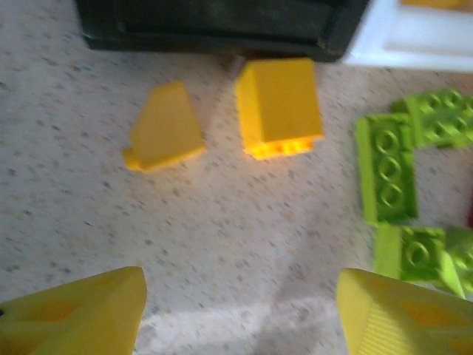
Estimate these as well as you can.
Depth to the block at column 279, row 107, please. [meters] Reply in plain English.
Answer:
The block at column 279, row 107 is at a depth of 0.131 meters.
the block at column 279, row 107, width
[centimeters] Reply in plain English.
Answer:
Edge to edge, the block at column 279, row 107 spans 4.2 centimeters.
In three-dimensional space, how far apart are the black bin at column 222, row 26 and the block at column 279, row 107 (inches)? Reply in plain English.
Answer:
Measured point to point, the black bin at column 222, row 26 and the block at column 279, row 107 are 1.7 inches apart.
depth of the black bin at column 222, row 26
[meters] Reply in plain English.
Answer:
The z-distance from the camera to the black bin at column 222, row 26 is 0.123 meters.
